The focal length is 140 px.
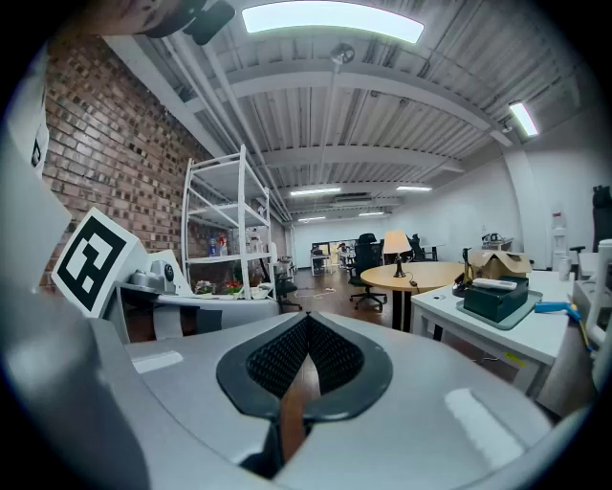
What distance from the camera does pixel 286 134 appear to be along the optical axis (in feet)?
7.122

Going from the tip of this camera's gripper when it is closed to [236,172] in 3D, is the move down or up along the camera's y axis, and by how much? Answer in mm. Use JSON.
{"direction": "up", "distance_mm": 735}

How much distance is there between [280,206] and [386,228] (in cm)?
427.0

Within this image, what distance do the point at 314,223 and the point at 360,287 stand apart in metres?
2.925

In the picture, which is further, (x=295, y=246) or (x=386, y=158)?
(x=295, y=246)

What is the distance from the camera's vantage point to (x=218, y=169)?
118.6cm

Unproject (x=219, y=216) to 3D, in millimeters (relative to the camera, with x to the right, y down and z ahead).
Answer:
(-922, -241, 1352)

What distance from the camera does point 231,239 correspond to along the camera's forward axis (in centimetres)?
205.2

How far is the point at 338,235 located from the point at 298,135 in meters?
3.874

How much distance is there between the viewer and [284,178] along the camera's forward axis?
12.335 feet

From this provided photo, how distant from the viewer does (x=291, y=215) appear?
518.8 cm

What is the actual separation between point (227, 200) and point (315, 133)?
186.0 centimetres

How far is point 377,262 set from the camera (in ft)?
7.695

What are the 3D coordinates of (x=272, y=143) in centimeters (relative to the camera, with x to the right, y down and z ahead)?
(-66.8, -179.6, 233.9)

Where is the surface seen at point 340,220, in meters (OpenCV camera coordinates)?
(1.249, -0.739, 5.384)

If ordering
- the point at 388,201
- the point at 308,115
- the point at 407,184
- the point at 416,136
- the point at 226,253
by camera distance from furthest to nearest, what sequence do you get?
the point at 388,201 → the point at 407,184 → the point at 416,136 → the point at 308,115 → the point at 226,253

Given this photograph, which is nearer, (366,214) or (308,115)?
(308,115)

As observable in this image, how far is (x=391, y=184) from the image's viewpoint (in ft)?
14.176

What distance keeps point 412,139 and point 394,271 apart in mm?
2883

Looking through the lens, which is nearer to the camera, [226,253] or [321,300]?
[226,253]

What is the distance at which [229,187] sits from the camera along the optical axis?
5.172 ft

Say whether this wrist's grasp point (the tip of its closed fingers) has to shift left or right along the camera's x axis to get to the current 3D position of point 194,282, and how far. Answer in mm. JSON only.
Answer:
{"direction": "left", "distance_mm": 1110}

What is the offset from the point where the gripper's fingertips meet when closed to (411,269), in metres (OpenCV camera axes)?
(0.981, 0.224, 1.066)

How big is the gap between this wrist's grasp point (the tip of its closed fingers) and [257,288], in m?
1.528

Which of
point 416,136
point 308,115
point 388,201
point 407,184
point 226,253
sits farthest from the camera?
point 388,201

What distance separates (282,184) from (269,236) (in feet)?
8.601

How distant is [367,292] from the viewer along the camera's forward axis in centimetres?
228.1
